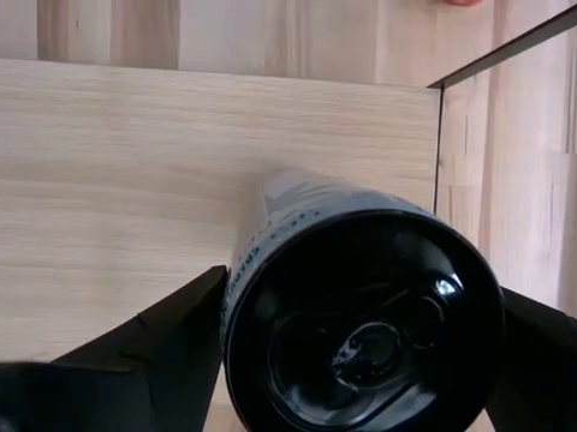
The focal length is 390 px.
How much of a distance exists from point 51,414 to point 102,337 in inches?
1.08

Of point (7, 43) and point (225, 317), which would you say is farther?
point (7, 43)

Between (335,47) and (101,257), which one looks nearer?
(101,257)

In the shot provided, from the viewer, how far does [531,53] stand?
28.4 centimetres

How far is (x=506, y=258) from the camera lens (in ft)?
0.969

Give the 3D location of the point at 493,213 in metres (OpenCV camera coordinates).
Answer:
(0.159, -0.002, 0.292)

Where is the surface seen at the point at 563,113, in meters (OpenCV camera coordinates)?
(0.214, -0.080, 0.289)

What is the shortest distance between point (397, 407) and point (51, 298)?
219mm

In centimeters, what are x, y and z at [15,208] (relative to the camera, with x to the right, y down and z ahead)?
(-15.1, -0.4, 22.3)

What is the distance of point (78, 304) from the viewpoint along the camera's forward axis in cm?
23.1

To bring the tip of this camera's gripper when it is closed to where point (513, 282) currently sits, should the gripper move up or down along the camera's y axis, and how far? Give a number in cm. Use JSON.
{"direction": "down", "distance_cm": 3.4}

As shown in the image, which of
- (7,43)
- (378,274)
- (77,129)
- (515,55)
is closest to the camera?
(378,274)

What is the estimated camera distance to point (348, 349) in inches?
2.95

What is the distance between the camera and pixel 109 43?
0.860 feet

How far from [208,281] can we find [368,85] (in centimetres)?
18.3

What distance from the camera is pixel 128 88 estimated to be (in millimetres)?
223

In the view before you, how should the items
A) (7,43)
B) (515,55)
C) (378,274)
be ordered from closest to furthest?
1. (378,274)
2. (7,43)
3. (515,55)

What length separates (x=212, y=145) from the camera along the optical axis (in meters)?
0.231

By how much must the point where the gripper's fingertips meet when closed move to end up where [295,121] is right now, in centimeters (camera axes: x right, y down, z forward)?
(-1.3, -7.5, 12.4)

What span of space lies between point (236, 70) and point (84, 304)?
0.176 m

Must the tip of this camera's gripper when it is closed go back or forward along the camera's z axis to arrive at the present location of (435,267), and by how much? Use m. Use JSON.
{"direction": "back", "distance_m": 0.034}

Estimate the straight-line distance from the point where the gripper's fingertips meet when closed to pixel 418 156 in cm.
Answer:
15.6

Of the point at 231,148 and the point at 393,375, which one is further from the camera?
the point at 231,148

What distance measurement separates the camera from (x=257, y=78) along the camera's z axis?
0.230 metres

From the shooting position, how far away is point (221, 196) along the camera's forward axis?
234mm

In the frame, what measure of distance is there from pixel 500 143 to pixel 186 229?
238mm

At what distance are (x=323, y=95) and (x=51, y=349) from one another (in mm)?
218
